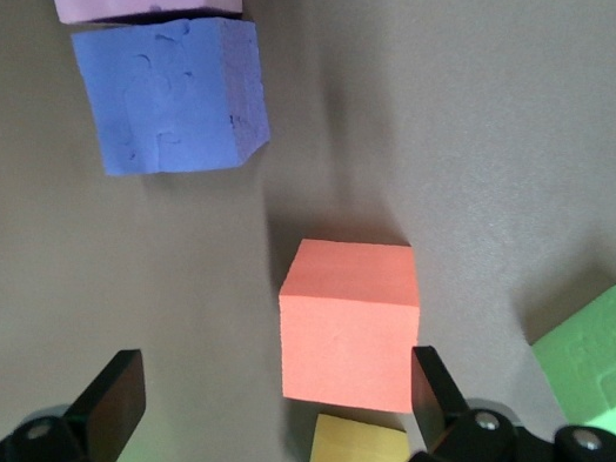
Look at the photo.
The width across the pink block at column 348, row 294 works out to 6.0 cm.
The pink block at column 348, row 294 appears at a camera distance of 20.3 cm.
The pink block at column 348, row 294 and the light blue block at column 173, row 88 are 11.5 cm apart.
